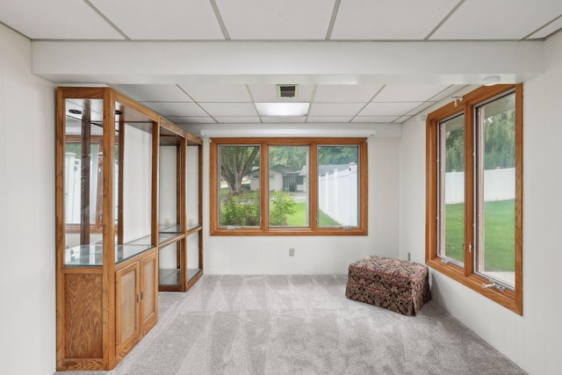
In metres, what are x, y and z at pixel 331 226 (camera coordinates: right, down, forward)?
(0.84, 0.64, 5.09)

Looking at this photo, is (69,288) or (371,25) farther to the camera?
(69,288)

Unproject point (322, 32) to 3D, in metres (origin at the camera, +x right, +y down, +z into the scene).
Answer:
(0.27, -1.01, 1.99)

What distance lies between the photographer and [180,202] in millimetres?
4324

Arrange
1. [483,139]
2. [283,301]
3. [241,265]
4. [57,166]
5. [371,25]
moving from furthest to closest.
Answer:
[241,265]
[283,301]
[483,139]
[57,166]
[371,25]

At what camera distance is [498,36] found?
205cm

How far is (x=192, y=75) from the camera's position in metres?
2.16

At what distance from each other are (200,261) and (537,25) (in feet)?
15.5

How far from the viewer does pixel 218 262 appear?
16.3 ft

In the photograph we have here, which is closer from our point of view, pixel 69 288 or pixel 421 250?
pixel 69 288

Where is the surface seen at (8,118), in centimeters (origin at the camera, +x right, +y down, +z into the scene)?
(-174, -44, 195)

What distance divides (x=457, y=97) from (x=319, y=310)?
2.76 meters

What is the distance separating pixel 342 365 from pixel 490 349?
4.47 feet

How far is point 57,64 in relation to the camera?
2129mm

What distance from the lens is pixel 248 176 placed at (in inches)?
200

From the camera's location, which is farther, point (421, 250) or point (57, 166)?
point (421, 250)

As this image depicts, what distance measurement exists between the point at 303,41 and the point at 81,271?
239cm

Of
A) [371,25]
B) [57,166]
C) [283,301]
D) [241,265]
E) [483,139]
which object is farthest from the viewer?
[241,265]

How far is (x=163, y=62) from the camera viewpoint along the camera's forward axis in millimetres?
2146

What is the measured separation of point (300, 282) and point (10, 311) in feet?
11.1

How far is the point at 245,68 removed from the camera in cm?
214

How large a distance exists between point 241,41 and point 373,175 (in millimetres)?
3472

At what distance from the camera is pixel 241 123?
4.68 metres
